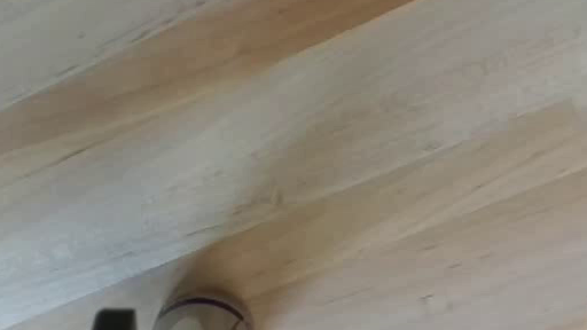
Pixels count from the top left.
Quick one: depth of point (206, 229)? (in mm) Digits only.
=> 390
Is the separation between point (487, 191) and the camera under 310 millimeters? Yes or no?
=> no
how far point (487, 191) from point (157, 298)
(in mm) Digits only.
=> 160
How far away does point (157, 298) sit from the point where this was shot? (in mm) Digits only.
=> 399
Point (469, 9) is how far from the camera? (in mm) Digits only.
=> 365
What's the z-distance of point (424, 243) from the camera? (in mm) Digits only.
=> 393
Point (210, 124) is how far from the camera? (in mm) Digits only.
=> 377
